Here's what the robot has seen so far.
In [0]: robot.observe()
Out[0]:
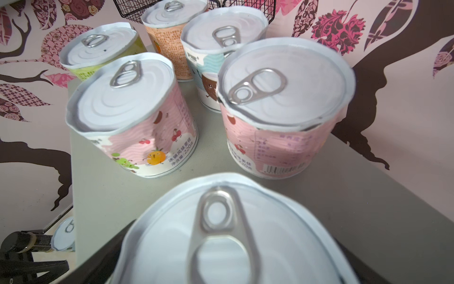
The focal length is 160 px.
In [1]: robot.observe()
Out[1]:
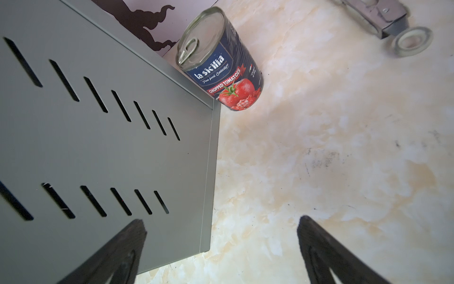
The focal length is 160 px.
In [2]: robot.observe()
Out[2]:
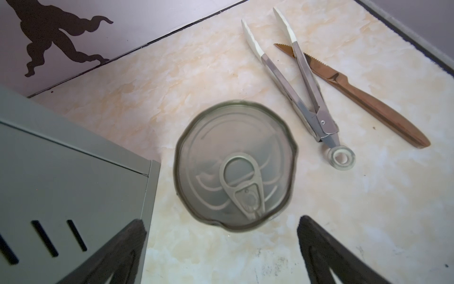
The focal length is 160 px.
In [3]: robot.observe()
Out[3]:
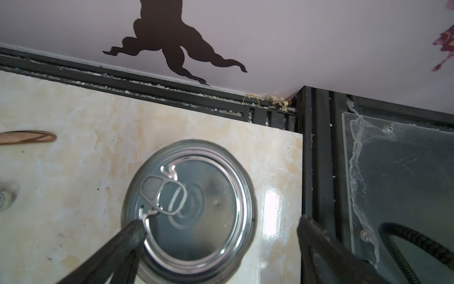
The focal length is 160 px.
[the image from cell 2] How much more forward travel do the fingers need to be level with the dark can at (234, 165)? 10.2 centimeters
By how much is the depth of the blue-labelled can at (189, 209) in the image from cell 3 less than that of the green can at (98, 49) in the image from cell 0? 4.6 centimeters
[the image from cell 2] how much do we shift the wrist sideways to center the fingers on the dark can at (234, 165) right: 2.0 centimeters
